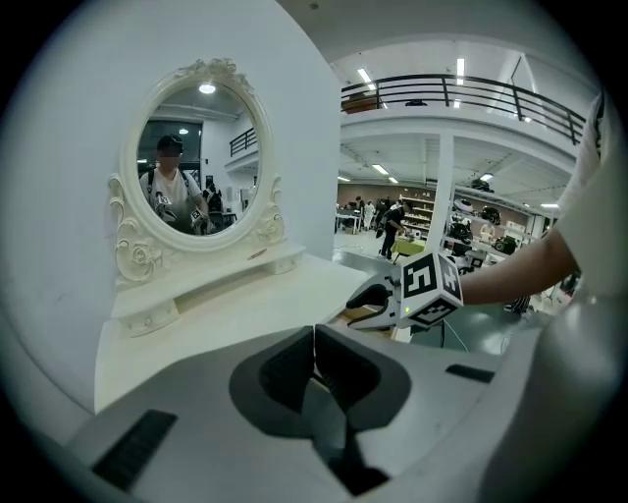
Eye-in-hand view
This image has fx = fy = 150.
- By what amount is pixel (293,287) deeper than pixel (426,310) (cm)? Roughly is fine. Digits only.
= 39
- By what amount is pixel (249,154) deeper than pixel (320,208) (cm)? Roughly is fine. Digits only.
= 292
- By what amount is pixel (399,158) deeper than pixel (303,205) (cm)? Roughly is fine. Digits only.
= 255
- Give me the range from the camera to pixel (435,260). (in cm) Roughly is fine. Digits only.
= 15
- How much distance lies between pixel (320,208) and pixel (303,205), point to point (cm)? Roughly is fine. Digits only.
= 18
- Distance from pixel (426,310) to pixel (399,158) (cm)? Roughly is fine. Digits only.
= 478
